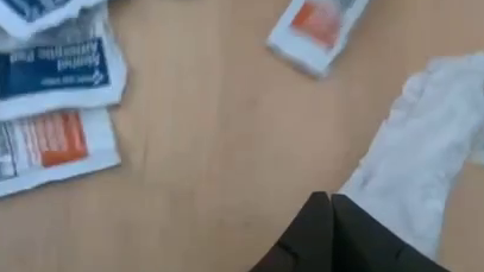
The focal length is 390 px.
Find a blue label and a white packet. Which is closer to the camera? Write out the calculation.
Blue label: at (43, 68), depth ~ 13.6 cm
White packet: at (325, 11), depth ~ 16.3 cm
Comparison: 13.6 < 16.3
Closer: blue label
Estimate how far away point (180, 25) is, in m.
0.15
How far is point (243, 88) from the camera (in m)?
0.15
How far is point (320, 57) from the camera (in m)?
0.16
